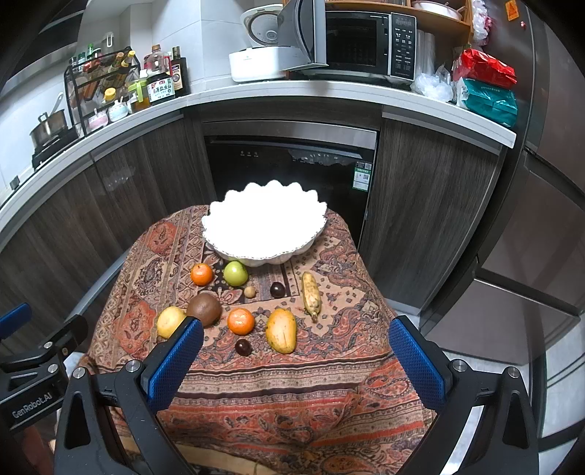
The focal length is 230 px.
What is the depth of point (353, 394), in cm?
26.1
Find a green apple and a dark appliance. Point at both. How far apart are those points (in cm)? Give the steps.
Green apple: pixel (234, 273), depth ≈ 41.4 cm
Dark appliance: pixel (329, 159), depth ≈ 57.8 cm
Offset in the image plane ≈ 36.1 cm
Depth offset = 57.8 - 41.4 = 16.4 cm
Total distance = √(offset in the image plane² + depth offset²) = √(36.1² + 16.4²) = 39.7 cm
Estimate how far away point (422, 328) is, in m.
0.776
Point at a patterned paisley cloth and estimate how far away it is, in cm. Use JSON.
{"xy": [338, 405], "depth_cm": 26.8}
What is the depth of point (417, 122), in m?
0.404
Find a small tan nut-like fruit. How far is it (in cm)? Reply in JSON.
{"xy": [251, 291], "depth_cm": 40.9}
